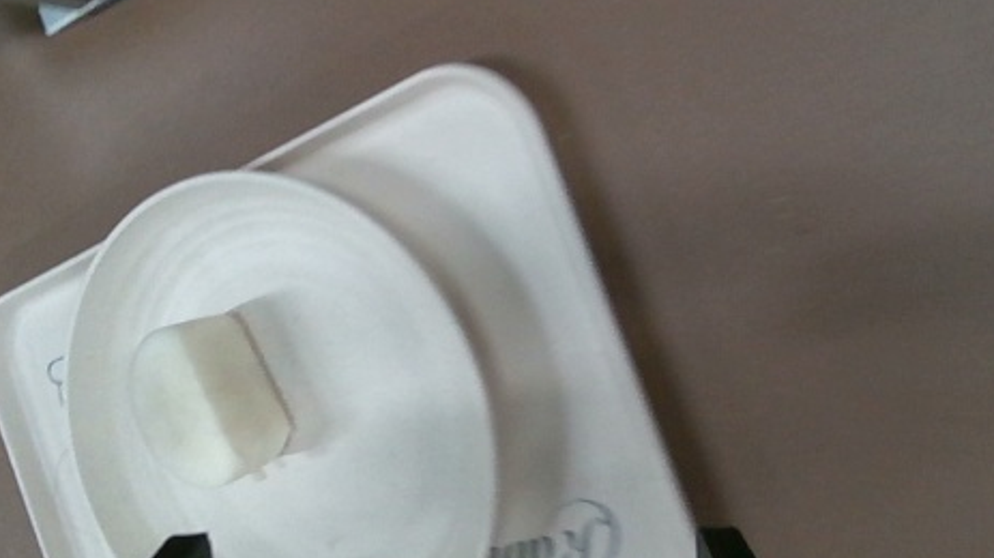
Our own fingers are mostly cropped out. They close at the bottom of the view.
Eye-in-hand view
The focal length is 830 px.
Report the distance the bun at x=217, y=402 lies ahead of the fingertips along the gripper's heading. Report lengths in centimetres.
13.4 cm
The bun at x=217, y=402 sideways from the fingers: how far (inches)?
3.7 in left
